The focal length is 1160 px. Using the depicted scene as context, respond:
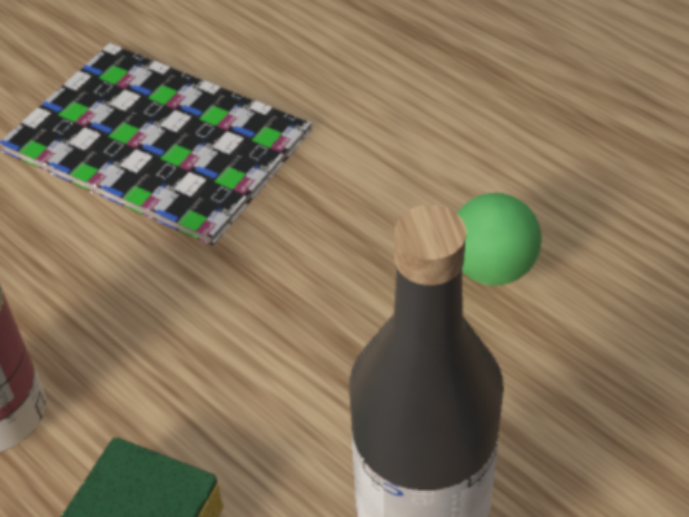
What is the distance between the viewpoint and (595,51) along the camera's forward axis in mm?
1004

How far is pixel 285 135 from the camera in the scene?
3.076 ft

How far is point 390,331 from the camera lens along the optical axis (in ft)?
1.756

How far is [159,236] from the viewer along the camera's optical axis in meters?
0.887

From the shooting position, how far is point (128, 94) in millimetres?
974

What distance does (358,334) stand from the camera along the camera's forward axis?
2.698ft

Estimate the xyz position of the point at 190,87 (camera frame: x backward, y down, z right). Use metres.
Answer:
(-0.978, -0.144, -0.130)

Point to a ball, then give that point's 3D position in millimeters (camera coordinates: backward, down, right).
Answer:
(500,238), at (-796, -14, 107)

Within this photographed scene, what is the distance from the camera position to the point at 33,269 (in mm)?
872

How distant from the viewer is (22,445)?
778mm

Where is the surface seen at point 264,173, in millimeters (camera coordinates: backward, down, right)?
(-911, -67, -63)
